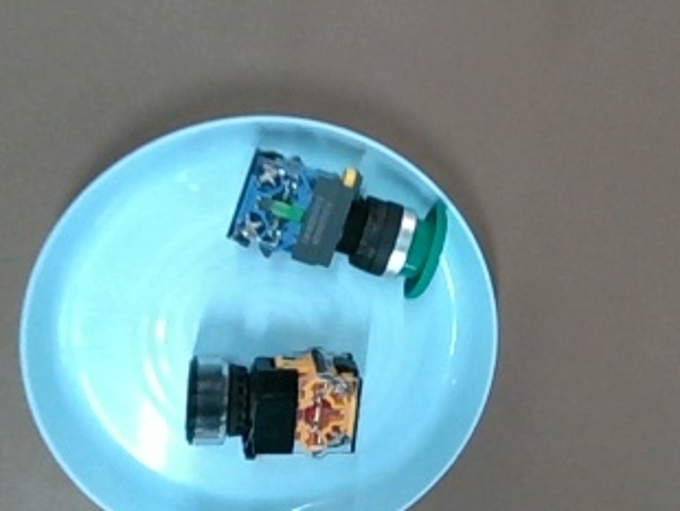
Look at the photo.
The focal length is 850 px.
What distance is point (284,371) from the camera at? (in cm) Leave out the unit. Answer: 33.4
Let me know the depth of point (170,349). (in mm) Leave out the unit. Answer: 353
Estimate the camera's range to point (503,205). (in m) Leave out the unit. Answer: 0.352
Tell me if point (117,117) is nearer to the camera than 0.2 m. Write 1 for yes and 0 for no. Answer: 0
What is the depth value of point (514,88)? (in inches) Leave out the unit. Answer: 13.4
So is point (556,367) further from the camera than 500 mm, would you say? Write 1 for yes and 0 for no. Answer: 0
